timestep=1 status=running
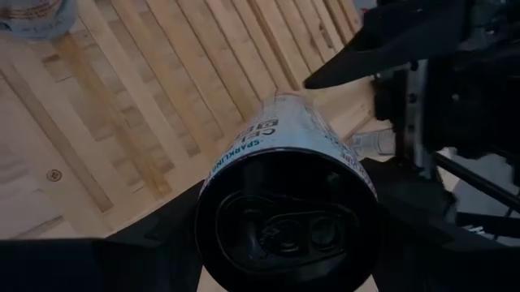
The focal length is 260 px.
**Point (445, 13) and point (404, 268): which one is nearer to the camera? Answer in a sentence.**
Of point (445, 13) and point (404, 268), nearest the camera position is point (404, 268).

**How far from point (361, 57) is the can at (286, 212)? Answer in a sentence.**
The vector from the can at (286, 212) to point (361, 57) has a length of 0.105 m.

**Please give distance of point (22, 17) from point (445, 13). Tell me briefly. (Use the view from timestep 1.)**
Straight-line distance, point (22, 17) to point (445, 13): 0.235 m.

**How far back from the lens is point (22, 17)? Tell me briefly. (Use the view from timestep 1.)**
The camera is separated from point (22, 17) by 0.152 m.

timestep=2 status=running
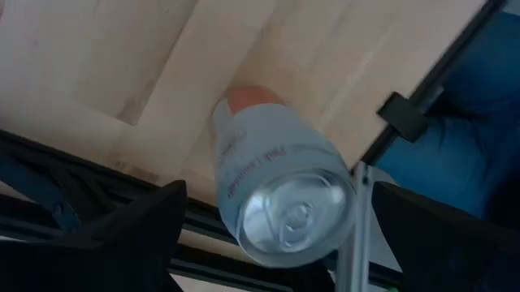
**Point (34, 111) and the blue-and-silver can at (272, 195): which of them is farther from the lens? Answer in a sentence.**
Looking at point (34, 111) and the blue-and-silver can at (272, 195), the one further back is point (34, 111).

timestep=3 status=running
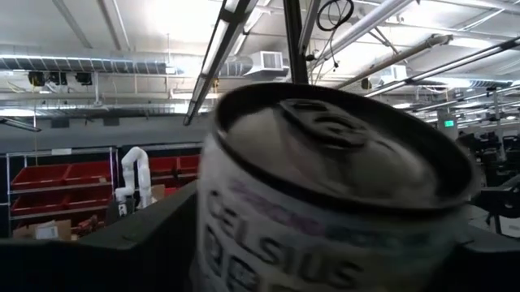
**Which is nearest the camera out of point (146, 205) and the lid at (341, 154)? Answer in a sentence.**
In the comparison between point (146, 205) and the lid at (341, 154), the closer to the camera is the lid at (341, 154).

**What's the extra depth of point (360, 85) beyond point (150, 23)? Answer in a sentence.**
The distance from the camera to point (360, 85) exceeds that to point (150, 23) by 1.859 m.

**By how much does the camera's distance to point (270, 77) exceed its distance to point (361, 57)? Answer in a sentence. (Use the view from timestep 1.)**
Point (270, 77) sits deeper in the scene than point (361, 57), by 0.138 m.

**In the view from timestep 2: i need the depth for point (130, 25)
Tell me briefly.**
In camera coordinates, point (130, 25) has a depth of 0.172 m.

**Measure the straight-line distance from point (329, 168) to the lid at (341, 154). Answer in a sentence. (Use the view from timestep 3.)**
distance from point (329, 168) to the lid at (341, 154) is roughly 0.006 m

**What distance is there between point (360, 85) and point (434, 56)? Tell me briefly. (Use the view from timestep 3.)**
The distance of point (360, 85) from point (434, 56) is about 1.334 m.

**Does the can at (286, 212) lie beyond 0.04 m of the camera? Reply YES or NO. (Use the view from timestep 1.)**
YES

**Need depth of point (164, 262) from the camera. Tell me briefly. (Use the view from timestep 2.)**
Point (164, 262) sits 0.087 m from the camera.

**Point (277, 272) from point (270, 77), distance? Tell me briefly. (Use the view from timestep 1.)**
distance from point (277, 272) to point (270, 77) is roughly 0.229 m

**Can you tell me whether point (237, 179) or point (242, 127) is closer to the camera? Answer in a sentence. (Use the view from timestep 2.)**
Comparing point (237, 179) and point (242, 127), the smaller distance from the camera belongs to point (237, 179).

